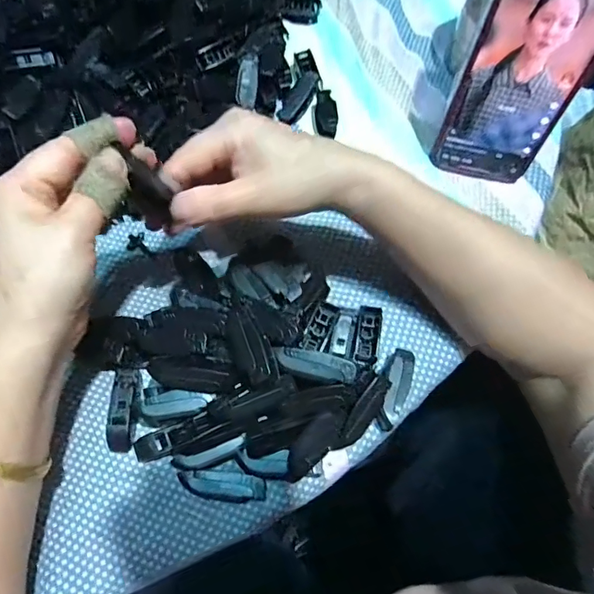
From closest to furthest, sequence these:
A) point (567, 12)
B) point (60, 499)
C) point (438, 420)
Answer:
point (60, 499) < point (567, 12) < point (438, 420)

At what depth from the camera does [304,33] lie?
1.561 feet

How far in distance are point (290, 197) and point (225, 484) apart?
17.7cm

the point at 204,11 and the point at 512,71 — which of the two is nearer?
the point at 512,71

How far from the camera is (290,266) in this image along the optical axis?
345 mm

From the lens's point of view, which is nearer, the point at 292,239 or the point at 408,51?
the point at 292,239

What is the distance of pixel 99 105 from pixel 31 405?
0.862 feet

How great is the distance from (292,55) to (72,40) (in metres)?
0.195

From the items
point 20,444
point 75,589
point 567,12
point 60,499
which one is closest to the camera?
point 20,444

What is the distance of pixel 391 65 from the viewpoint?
45.8 centimetres

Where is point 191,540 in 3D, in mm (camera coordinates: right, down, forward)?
(-66, 154, 254)

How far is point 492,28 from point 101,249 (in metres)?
0.318

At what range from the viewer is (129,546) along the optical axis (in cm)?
24.8

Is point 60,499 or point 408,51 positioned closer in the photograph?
point 60,499

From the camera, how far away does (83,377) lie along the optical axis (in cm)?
30.0

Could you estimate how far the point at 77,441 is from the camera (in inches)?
10.92

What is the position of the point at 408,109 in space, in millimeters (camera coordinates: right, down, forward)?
(96, -163, 434)

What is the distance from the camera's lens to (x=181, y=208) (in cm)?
24.1

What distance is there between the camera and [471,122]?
37.8 centimetres

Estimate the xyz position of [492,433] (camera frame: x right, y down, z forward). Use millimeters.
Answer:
(170, 123, 395)

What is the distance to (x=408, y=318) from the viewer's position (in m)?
0.337

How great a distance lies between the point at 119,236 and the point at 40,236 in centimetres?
16.2

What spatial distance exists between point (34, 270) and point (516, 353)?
289mm
